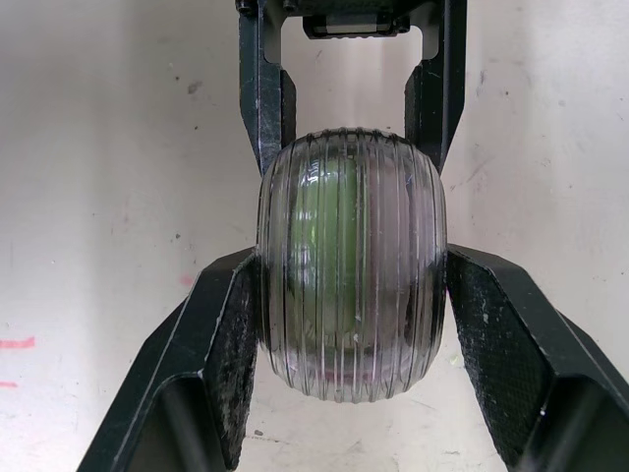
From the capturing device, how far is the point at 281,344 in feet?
0.294

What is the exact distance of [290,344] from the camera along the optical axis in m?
0.088

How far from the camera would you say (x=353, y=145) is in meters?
0.088

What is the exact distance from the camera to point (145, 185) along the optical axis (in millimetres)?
195

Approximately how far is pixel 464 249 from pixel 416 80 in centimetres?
5.6

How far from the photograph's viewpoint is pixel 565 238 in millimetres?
189

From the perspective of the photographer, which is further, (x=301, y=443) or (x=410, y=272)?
(x=301, y=443)

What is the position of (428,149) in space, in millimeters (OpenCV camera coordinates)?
(33, -25, 114)

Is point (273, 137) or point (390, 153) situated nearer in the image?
point (390, 153)

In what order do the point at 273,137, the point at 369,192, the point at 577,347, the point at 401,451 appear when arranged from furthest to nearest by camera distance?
the point at 401,451 → the point at 273,137 → the point at 369,192 → the point at 577,347

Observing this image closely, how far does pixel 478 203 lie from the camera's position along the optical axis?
7.49 inches

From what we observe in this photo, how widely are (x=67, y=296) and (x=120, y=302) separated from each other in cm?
2.8

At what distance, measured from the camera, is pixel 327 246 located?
8.3 cm

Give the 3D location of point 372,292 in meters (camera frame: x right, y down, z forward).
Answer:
(0.012, 0.012, 0.083)

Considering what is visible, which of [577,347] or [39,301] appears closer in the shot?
[577,347]

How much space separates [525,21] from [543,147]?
6.7 cm

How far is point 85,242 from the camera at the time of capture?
194 millimetres

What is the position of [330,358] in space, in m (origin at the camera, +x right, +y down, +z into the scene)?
(0.003, 0.028, 0.086)

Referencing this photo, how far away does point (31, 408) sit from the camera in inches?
7.40

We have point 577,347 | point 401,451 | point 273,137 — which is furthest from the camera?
point 401,451

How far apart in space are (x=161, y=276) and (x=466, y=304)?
0.154 m

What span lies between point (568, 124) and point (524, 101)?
0.025 metres
